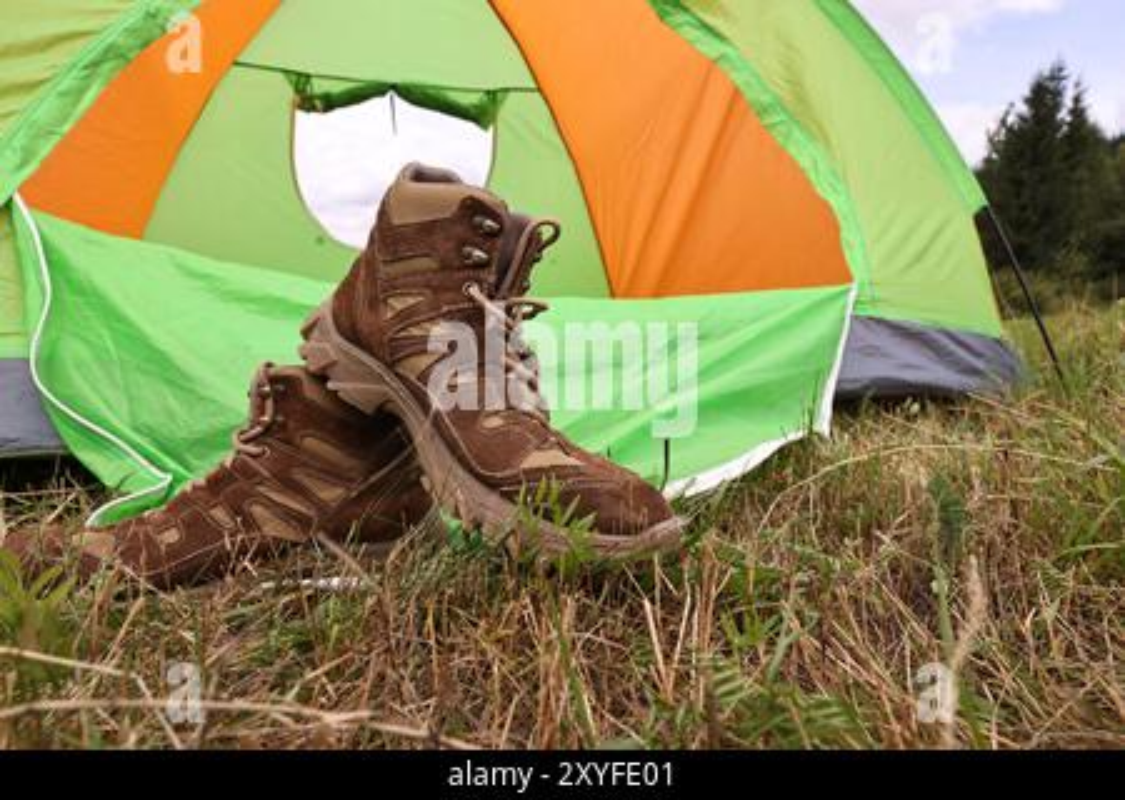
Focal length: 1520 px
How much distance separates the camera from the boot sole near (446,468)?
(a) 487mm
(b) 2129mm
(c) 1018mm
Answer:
(c) 1018mm
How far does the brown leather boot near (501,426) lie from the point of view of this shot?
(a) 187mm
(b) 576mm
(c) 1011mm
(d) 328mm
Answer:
(c) 1011mm
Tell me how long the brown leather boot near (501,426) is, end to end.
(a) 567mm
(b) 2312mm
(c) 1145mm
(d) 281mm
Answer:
(d) 281mm
